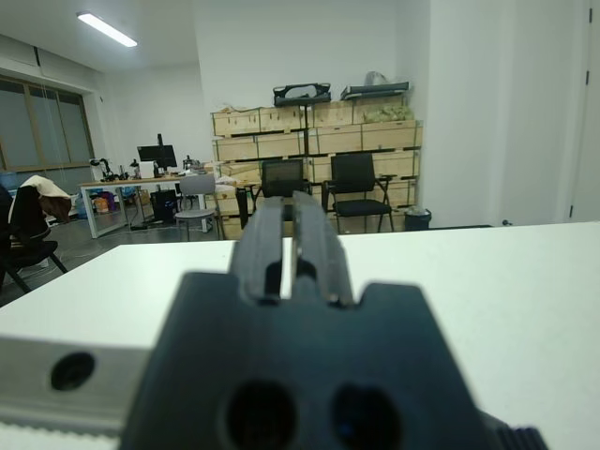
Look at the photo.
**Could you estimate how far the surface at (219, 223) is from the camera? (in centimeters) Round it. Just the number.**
246

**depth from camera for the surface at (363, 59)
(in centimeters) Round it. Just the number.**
251

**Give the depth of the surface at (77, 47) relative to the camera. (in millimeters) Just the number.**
3285

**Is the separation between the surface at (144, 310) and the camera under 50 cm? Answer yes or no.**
Yes.

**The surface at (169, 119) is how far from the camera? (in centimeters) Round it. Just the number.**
403

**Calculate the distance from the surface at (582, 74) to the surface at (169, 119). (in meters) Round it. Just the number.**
4.42

